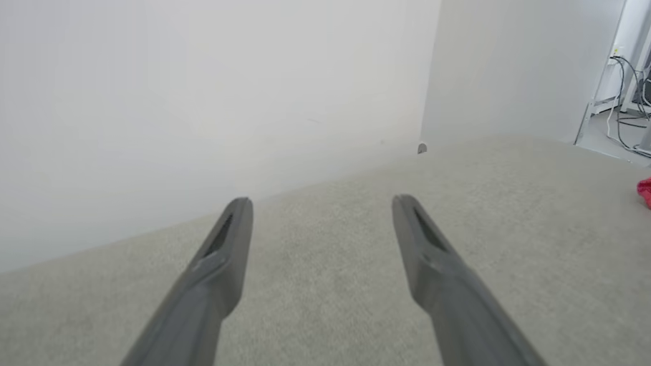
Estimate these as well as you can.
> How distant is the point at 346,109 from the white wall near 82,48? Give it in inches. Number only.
14.3
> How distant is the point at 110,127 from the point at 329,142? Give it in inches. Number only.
12.3
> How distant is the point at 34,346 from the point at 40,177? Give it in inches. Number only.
9.3
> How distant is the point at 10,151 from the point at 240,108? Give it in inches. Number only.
9.7
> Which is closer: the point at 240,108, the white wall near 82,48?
white wall near 82,48
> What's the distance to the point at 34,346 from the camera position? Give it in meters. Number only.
0.201
